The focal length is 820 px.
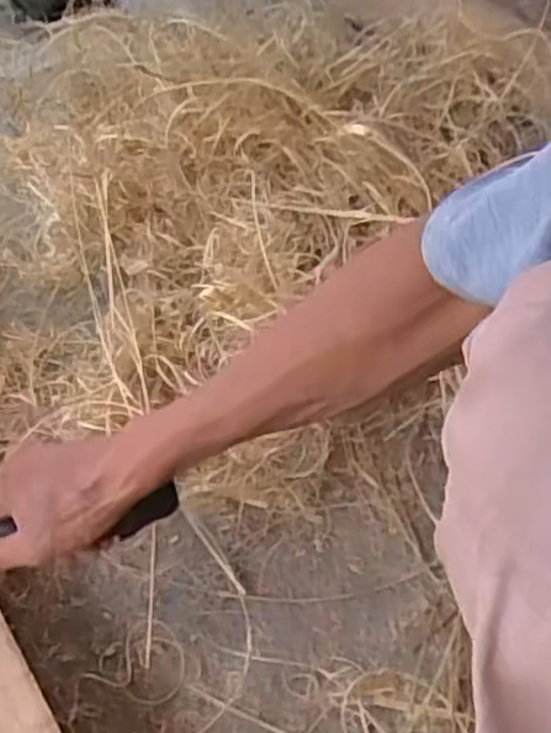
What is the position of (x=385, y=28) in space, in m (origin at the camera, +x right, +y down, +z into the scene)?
(0.116, -0.366, 0.904)

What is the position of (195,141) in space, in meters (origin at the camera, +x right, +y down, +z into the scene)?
(-0.086, -0.240, 0.863)

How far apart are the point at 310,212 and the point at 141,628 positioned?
0.43 m

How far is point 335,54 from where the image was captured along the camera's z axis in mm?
931

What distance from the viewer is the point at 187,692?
58.7 cm

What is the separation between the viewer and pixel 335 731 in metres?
0.57

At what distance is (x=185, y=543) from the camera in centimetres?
66.6

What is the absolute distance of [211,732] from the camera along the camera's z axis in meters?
0.57

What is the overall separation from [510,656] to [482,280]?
0.685ft

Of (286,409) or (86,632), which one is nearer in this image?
(286,409)

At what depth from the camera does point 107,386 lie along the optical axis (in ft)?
2.38

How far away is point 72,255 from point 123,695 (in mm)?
453

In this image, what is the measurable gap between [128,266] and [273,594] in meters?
0.38

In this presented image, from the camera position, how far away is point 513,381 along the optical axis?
194 millimetres

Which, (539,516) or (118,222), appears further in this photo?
(118,222)

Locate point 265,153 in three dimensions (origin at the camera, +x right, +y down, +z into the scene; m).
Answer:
(-0.012, -0.223, 0.859)

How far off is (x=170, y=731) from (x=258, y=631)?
9.6 cm

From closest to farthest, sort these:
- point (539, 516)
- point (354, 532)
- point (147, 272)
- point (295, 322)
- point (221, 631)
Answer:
point (539, 516)
point (295, 322)
point (221, 631)
point (354, 532)
point (147, 272)

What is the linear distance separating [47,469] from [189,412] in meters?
0.10

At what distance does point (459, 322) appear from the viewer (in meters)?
0.43

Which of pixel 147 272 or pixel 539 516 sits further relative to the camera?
pixel 147 272

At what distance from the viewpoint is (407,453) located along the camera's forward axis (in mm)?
717

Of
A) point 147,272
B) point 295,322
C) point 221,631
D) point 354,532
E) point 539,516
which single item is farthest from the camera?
point 147,272
